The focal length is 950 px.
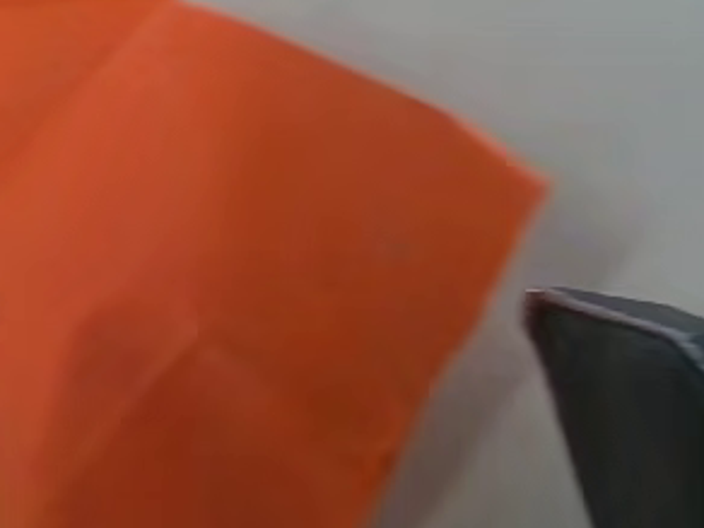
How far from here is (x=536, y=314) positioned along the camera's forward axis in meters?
0.108

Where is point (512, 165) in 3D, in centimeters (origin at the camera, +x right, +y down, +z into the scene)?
(2.1, -1.3, 13.1)

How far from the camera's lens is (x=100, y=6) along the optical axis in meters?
0.147

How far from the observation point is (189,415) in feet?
0.388

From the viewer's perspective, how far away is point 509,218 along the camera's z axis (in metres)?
0.127

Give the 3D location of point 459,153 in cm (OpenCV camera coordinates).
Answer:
(1.4, -1.5, 13.2)

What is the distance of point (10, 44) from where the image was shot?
0.478 feet

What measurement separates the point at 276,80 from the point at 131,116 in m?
0.023

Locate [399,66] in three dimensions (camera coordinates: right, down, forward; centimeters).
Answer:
(0.7, -2.9, 13.9)

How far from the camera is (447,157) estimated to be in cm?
13.1

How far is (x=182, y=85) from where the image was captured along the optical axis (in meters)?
0.140

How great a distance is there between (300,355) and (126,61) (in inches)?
2.21

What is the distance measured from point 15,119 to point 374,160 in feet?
0.191

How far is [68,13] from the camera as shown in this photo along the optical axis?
0.147 meters

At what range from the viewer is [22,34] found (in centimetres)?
14.6
